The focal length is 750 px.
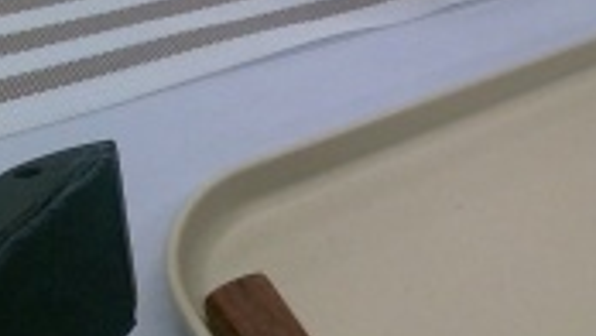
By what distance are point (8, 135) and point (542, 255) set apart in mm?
155

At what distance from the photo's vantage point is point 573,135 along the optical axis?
0.788 ft

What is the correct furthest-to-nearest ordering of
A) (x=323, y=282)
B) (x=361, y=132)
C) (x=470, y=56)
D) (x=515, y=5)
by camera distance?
1. (x=515, y=5)
2. (x=470, y=56)
3. (x=361, y=132)
4. (x=323, y=282)

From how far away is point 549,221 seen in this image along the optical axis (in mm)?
212

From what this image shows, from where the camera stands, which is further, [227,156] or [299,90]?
[299,90]

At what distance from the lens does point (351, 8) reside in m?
0.29

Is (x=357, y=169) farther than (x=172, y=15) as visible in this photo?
No

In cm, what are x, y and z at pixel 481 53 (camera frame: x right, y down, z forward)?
(7.0, -4.4, 27.7)

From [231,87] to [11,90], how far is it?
0.212 ft

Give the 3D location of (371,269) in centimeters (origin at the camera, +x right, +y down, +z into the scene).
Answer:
(2.0, 2.7, 19.6)

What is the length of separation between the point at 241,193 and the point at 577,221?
0.10 m

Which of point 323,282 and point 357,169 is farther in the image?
point 357,169

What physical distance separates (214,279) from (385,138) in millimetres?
68

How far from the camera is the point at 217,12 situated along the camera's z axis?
0.28 m

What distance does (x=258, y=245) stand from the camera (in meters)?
0.20

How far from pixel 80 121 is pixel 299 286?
0.09 metres

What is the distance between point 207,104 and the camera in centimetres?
24.3

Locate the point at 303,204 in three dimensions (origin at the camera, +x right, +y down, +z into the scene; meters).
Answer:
(0.002, 0.010, 0.210)

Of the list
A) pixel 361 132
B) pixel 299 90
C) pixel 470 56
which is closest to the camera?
pixel 361 132

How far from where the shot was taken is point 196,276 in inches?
7.42

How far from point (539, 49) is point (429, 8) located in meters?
0.05

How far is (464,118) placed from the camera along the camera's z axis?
23.8 centimetres

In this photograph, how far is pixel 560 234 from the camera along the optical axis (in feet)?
0.68
